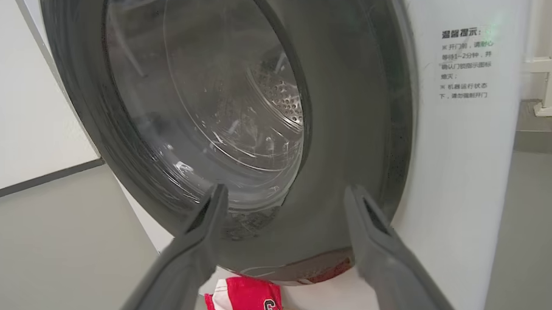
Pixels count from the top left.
the spot at pixel 420,306 distance to camera: 62 mm
lens-to-spot at pixel 488,42 distance: 193 mm
lens-to-spot at pixel 170,124 distance: 455 mm
